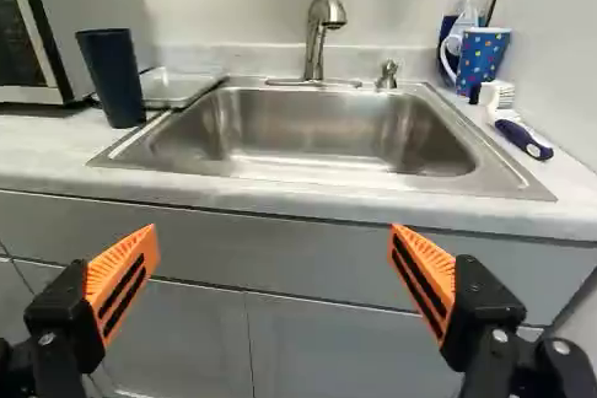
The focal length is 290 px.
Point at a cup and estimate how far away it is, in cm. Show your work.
Position in the image: (484, 44)
Endpoints: (461, 57), (500, 64)
Span in pixels = √((500 - 461)² + (64 - 57)²) = 40 px
Actual span ≈ 8.3 cm
Depth = focal length · actual span / span in pixels = 290 · 8.3 / 40 = 60.2 cm
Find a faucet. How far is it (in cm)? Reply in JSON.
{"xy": [326, 12], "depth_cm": 54.1}
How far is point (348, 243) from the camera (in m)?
0.39
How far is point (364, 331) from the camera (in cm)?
47.4
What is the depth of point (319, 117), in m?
0.78
